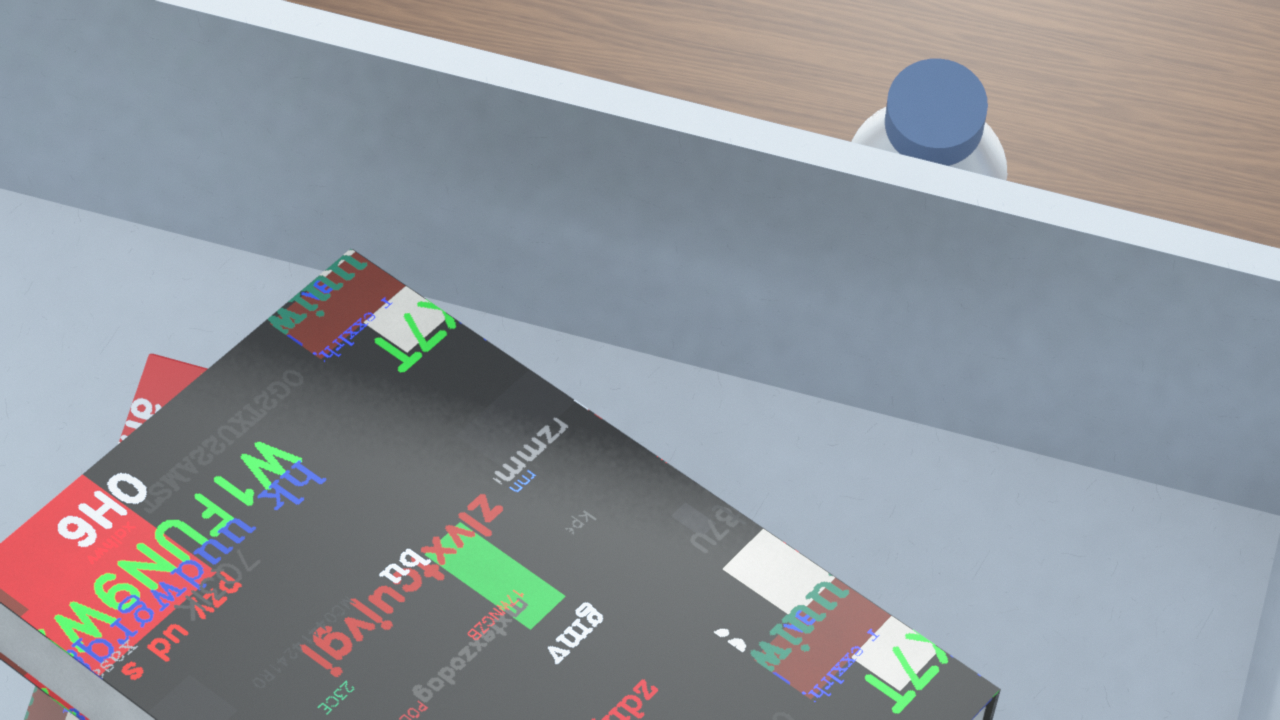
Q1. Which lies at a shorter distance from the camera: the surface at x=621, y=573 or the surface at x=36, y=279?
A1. the surface at x=621, y=573

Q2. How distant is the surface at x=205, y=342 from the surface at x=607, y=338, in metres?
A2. 0.13 m

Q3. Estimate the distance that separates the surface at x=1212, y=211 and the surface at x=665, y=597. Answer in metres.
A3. 1.22 m

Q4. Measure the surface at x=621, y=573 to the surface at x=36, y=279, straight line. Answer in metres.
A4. 0.29 m

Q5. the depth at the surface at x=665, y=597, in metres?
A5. 1.12 m

